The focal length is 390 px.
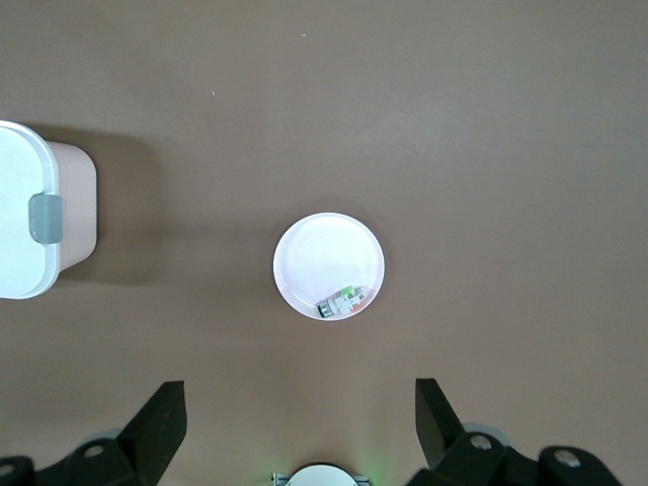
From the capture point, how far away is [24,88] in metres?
0.63

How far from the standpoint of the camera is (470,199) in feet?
2.10

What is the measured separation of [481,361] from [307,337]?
0.31 metres

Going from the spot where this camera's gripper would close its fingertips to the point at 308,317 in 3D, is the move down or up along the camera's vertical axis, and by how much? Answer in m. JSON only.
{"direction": "down", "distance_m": 0.068}

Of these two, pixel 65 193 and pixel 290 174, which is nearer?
pixel 65 193

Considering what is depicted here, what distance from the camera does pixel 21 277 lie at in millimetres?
526

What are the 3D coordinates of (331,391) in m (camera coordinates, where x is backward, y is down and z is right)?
(-0.718, 0.269, 0.010)

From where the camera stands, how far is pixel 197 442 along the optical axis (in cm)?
74.9

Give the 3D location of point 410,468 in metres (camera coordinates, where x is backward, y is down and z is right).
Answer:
(-0.745, 0.429, 0.161)

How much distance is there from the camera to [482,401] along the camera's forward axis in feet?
2.34

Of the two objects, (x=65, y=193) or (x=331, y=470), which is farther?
(x=331, y=470)

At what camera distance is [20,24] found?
0.61m

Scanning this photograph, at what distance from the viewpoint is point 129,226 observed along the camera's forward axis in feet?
2.19

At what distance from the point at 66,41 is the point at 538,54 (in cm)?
73.3

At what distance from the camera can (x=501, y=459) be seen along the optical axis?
9.8 cm

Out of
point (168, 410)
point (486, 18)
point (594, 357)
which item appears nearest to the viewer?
point (168, 410)

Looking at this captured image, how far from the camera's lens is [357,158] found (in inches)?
24.92

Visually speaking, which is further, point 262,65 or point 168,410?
point 262,65

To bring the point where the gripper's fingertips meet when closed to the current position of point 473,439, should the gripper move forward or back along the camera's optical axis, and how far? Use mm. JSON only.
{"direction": "back", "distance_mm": 59}

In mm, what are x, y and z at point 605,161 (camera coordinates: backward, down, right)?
(-622, -133, 448)

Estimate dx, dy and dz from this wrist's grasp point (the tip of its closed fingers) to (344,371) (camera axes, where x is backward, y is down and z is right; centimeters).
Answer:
(-54.5, 16.9, 4.4)

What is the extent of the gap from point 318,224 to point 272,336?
8.66 inches

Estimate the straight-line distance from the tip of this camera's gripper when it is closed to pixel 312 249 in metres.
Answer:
0.50

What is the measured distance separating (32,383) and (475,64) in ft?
3.15

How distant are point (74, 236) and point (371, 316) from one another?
0.49m

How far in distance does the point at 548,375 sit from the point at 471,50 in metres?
0.57

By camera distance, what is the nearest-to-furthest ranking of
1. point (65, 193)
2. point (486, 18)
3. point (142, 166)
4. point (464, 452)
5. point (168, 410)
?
point (464, 452) → point (168, 410) → point (65, 193) → point (486, 18) → point (142, 166)
